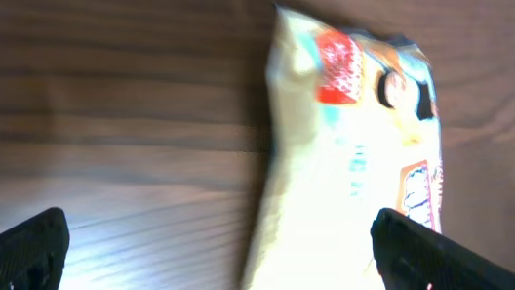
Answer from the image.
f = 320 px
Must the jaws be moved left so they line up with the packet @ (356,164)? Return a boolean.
False
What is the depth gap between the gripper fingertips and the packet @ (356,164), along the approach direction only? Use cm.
3.3
